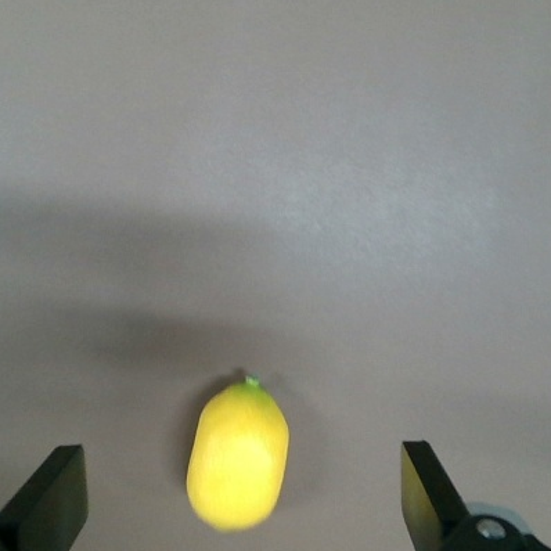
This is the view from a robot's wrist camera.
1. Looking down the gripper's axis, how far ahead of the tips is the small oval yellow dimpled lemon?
131 millimetres
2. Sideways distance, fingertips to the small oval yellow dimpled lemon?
left 10 millimetres
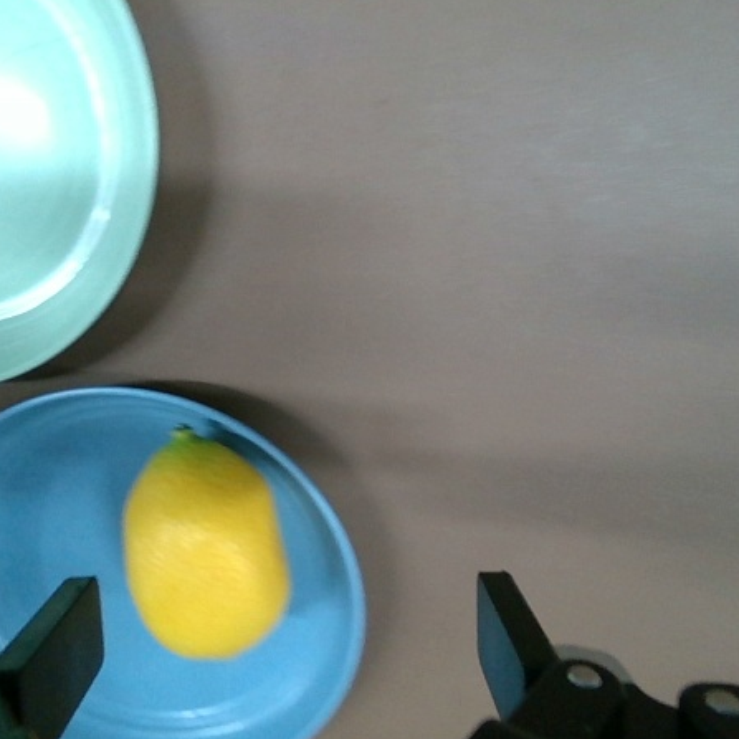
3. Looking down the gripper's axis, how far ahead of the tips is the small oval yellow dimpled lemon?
63 millimetres
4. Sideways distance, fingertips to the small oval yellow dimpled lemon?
left 33 millimetres
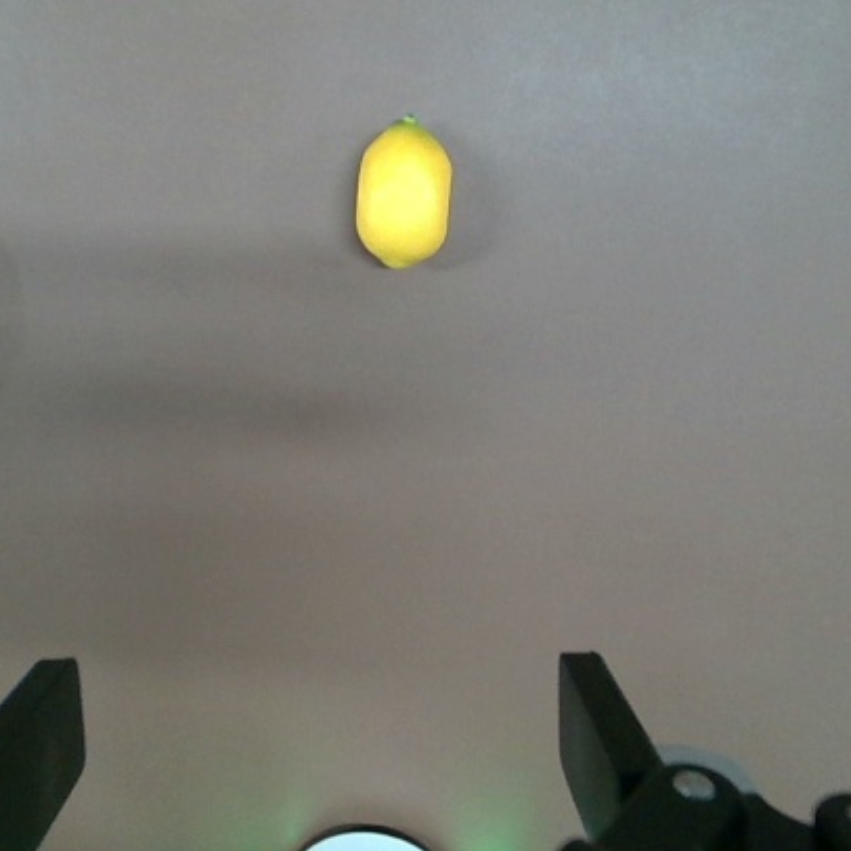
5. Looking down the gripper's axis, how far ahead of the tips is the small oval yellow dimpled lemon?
323 millimetres
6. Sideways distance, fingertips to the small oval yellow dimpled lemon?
right 31 millimetres
